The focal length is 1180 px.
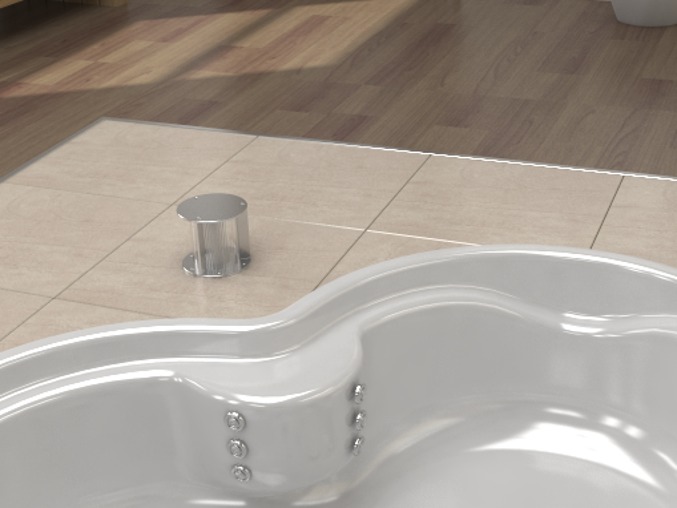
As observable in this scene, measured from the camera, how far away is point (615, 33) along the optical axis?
13.3 ft

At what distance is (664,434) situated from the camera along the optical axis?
8.03 ft

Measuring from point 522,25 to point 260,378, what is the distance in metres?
2.36

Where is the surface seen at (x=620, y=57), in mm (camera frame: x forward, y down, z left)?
(3795, -632, -908)

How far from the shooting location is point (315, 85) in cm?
365

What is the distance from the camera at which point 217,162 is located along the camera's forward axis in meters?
3.09

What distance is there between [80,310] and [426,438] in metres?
0.78

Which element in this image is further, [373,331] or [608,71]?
[608,71]

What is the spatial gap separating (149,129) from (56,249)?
0.78 m

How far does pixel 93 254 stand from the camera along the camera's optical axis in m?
2.62

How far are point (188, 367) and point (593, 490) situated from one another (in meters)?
0.87

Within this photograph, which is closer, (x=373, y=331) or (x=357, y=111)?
(x=373, y=331)

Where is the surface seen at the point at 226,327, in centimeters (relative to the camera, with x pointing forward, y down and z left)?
(226, 14, 21)

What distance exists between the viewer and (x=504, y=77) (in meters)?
3.65

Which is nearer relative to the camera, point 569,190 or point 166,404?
point 166,404

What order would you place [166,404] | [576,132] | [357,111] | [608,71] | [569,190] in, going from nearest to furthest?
1. [166,404]
2. [569,190]
3. [576,132]
4. [357,111]
5. [608,71]

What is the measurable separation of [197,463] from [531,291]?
2.62ft

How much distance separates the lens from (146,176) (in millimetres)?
3024

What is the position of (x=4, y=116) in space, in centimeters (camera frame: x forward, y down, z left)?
(349, -41, 99)

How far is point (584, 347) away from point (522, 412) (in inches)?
8.3

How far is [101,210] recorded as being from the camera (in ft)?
9.30

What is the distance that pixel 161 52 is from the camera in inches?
159

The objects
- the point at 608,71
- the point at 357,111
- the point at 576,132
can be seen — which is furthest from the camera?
the point at 608,71
